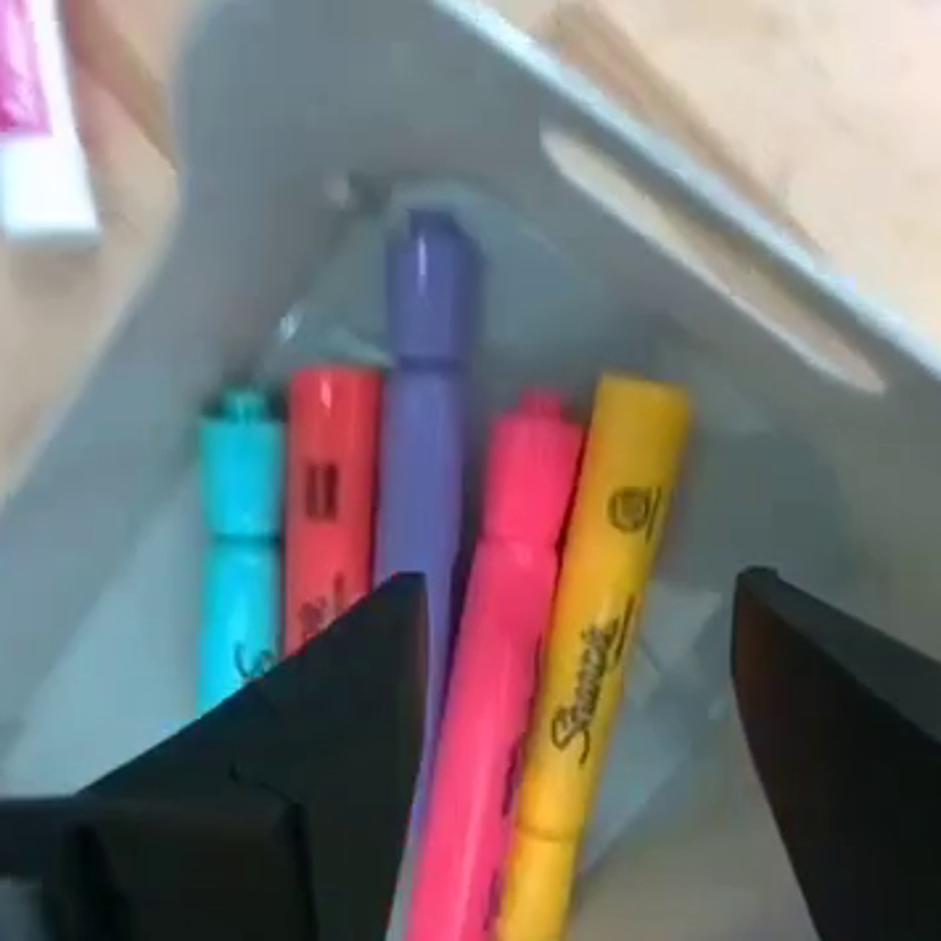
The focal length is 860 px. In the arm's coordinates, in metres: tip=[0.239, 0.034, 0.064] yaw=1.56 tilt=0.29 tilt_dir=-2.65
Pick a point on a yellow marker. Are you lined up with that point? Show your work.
Yellow marker: pixel (638, 426)
Going straight down, the gripper lands at: (610, 537)
Offset right in the image ≈ 0.005 m
Offset up in the image ≈ 0.021 m
Image right, in the arm's axes = (cos(yaw), sin(yaw)) = (cos(1.56), sin(1.56)) = (0.011, 1.000)
Image up, in the arm's axes = (-sin(yaw), cos(yaw)) = (-1.000, 0.011)
Move = offset right · image right + offset up · image up = 0.005 · (0.011, 1.000) + 0.021 · (-1.000, 0.011) = (-0.021, 0.005) m
New position = tip + move = (0.239, 0.034) + (-0.021, 0.005) = (0.218, 0.039) m
Length of the move = √((-0.021)² + 0.005²) = 0.022 m
Lined up (within 0.02 m)? 0.022 ≥ 0.02, so no
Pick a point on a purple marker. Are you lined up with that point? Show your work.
Purple marker: pixel (432, 255)
Going straight down, the gripper lands at: (610, 537)
Offset right in the image ≈ -0.035 m
Offset up in the image ≈ 0.053 m
Image right, in the arm's axes = (cos(yaw), sin(yaw)) = (cos(1.56), sin(1.56)) = (0.011, 1.000)
Image up, in the arm's axes = (-sin(yaw), cos(yaw)) = (-1.000, 0.011)
Move = offset right · image right + offset up · image up = -0.035 · (0.011, 1.000) + 0.053 · (-1.000, 0.011) = (-0.053, -0.034) m
New position = tip + move = (0.239, 0.034) + (-0.053, -0.034) = (0.186, 0.000) m
Length of the move = √((-0.053)² + (-0.034)²) = 0.063 m
Lined up (within 0.02 m)? 0.063 ≥ 0.02, so no
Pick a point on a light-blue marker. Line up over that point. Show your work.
Light-blue marker: pixel (239, 432)
Going straight down, the gripper lands at: (610, 537)
Offset right in the image ≈ -0.073 m
Offset up in the image ≈ 0.018 m
Image right, in the arm's axes = (cos(yaw), sin(yaw)) = (cos(1.56), sin(1.56)) = (0.011, 1.000)
Image up, in the arm's axes = (-sin(yaw), cos(yaw)) = (-1.000, 0.011)
Move = offset right · image right + offset up · image up = -0.073 · (0.011, 1.000) + 0.018 · (-1.000, 0.011) = (-0.019, -0.073) m
New position = tip + move = (0.239, 0.034) + (-0.019, -0.073) = (0.220, -0.039) m
Length of the move = √((-0.019)² + (-0.073)²) = 0.075 m
Lined up to begin with (within 0.02 m)? 0.075 ≥ 0.02, so no
